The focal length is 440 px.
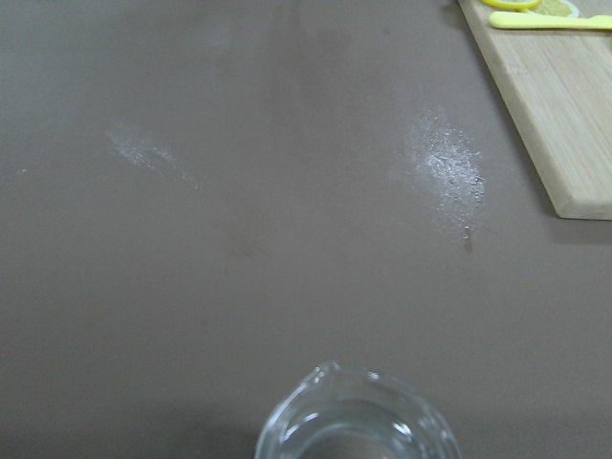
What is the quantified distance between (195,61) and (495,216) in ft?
0.88

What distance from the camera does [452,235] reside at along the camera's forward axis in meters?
0.27

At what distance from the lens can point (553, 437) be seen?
194 mm

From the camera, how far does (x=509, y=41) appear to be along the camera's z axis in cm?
38.4

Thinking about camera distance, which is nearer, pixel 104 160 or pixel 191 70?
pixel 104 160

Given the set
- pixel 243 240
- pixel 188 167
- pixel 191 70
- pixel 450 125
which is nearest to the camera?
pixel 243 240

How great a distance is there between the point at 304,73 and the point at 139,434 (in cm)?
29.2

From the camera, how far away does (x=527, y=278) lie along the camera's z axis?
9.72 inches

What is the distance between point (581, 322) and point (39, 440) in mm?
263

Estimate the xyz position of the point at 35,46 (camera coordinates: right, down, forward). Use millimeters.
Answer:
(-234, -157, 380)

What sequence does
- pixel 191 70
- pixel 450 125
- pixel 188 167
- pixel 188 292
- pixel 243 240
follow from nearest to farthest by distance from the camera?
pixel 188 292, pixel 243 240, pixel 188 167, pixel 450 125, pixel 191 70

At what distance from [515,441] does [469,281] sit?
0.269 ft

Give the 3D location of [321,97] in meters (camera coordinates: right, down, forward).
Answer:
(0.012, -0.104, 0.350)

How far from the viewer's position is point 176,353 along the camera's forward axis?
8.29 inches

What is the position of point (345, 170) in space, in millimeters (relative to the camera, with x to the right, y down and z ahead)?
(26, -39, 297)

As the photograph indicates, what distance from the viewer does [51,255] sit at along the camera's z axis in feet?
0.80

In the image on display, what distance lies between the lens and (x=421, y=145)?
316 mm

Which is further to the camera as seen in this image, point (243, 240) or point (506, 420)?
point (243, 240)

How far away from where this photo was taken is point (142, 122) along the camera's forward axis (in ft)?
1.05

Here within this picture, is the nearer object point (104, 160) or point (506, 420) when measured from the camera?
point (506, 420)

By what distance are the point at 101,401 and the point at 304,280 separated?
0.364 ft

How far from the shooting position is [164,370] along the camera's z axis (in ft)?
0.67

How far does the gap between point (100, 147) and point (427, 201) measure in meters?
0.22
